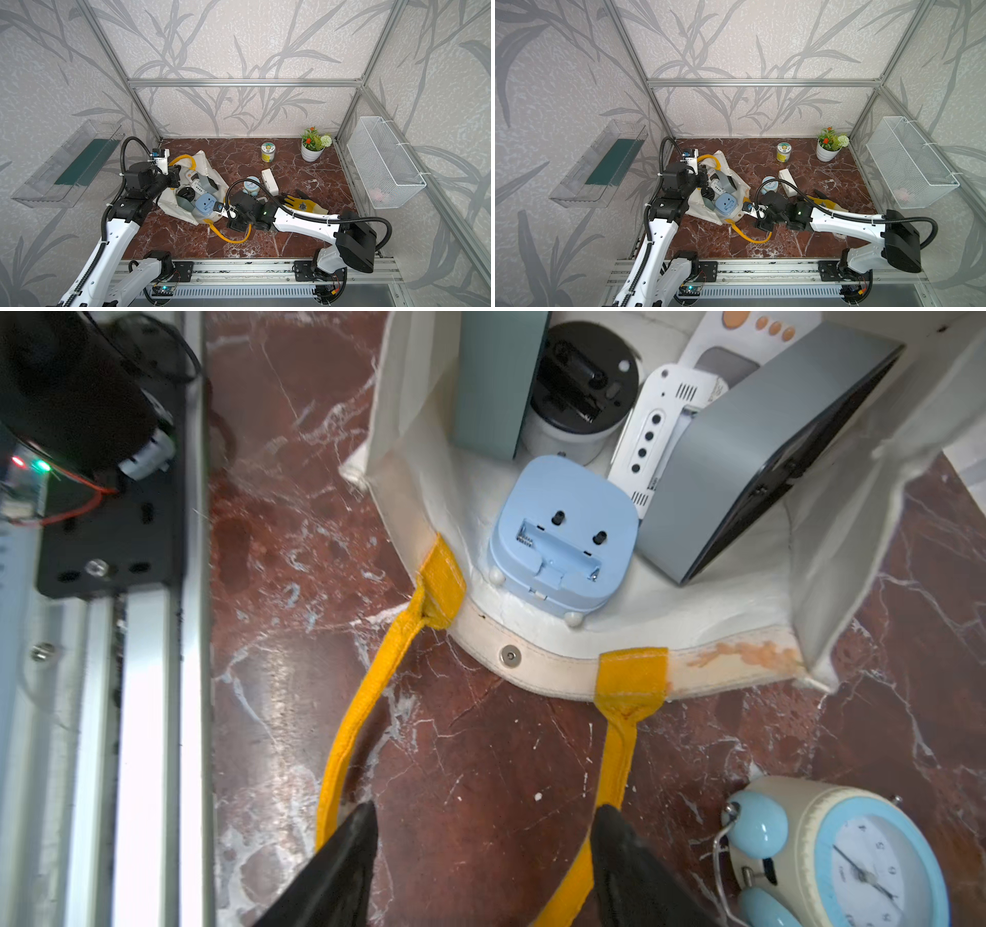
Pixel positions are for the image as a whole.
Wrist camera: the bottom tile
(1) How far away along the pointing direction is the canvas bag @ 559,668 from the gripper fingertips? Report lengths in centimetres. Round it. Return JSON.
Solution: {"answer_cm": 13}
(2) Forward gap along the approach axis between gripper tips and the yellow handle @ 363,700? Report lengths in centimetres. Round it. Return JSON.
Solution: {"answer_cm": 8}
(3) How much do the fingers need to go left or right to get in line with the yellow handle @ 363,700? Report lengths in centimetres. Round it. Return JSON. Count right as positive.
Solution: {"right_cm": -6}
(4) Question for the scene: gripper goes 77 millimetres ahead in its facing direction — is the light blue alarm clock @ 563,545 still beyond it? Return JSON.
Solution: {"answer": true}
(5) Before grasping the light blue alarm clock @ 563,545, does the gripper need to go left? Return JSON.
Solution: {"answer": false}
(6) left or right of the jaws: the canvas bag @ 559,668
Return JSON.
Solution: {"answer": "right"}
